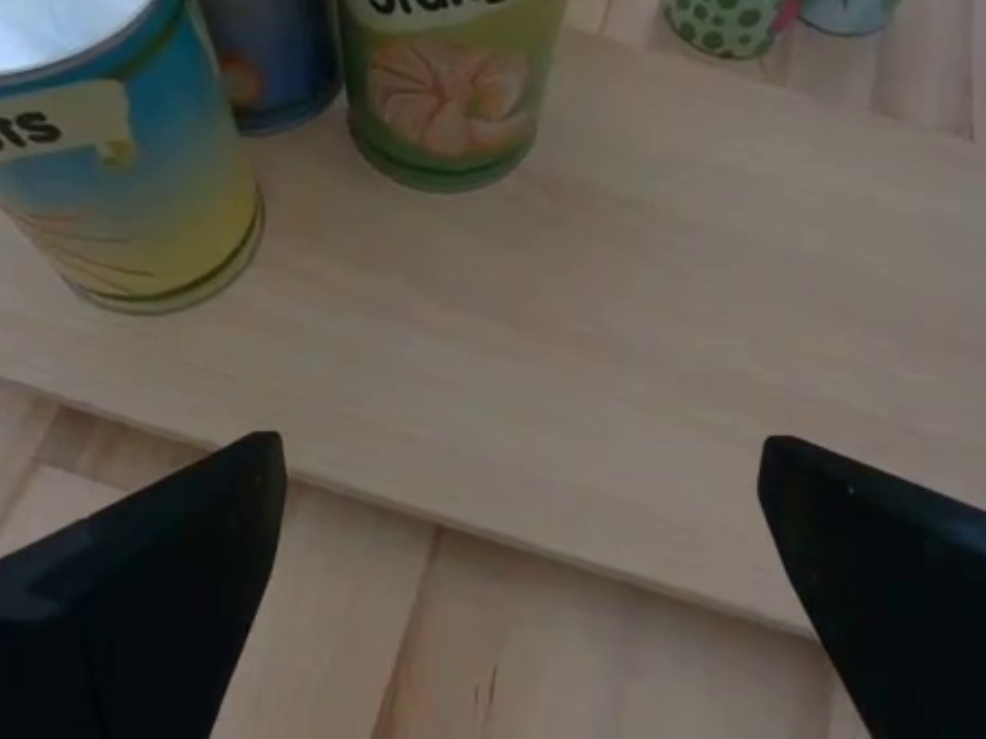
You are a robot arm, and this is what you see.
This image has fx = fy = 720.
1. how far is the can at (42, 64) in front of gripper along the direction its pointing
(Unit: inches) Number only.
1.8
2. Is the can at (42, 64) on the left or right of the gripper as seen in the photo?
left
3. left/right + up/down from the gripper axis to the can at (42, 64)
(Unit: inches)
3.6 left, 2.4 up
